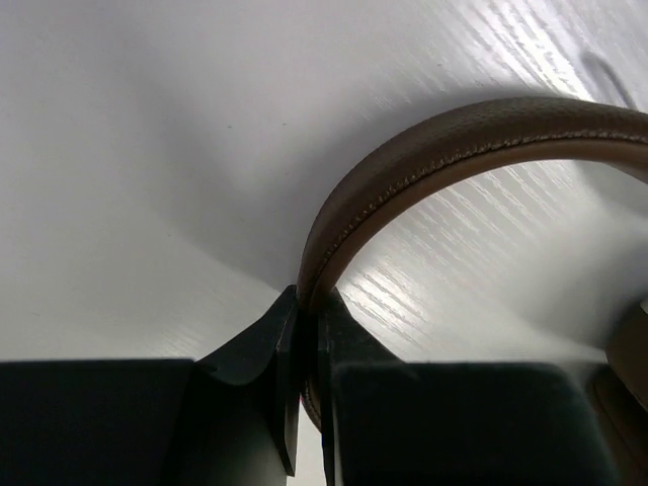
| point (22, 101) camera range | 11.3 cm |
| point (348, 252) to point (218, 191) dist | 5.1 cm |
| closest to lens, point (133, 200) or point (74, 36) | point (74, 36) |
